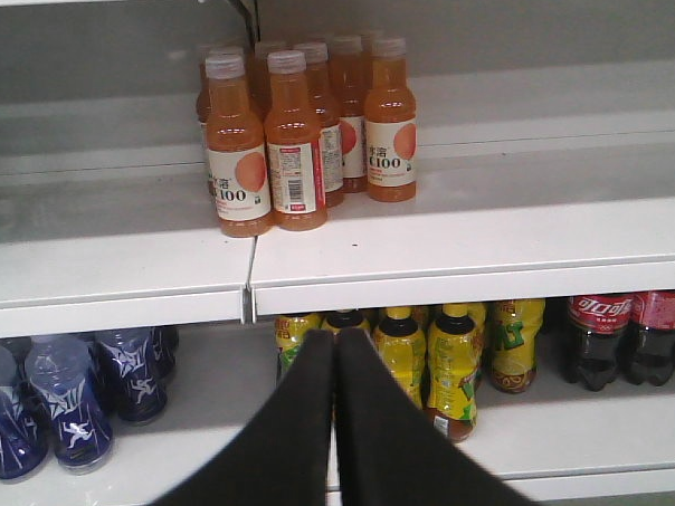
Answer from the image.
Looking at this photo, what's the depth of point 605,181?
72.9 cm

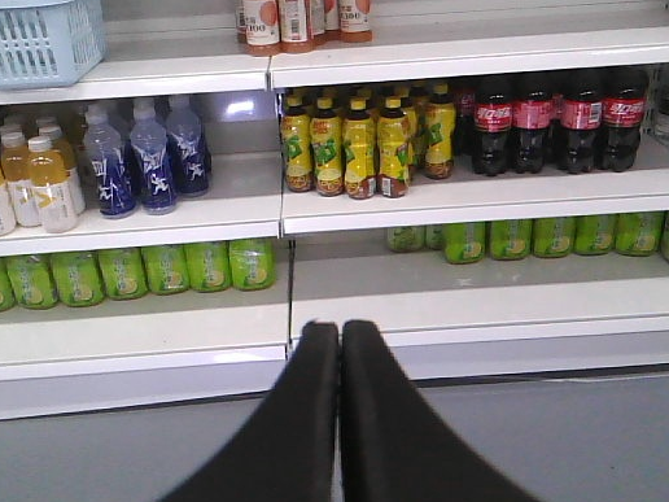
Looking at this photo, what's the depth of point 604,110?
130.6 cm

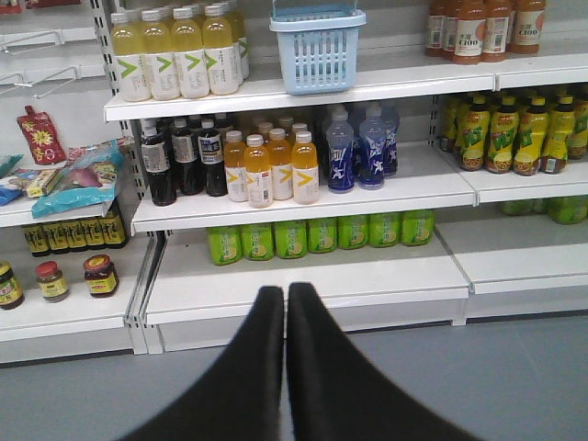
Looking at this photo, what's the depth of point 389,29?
130.9 cm

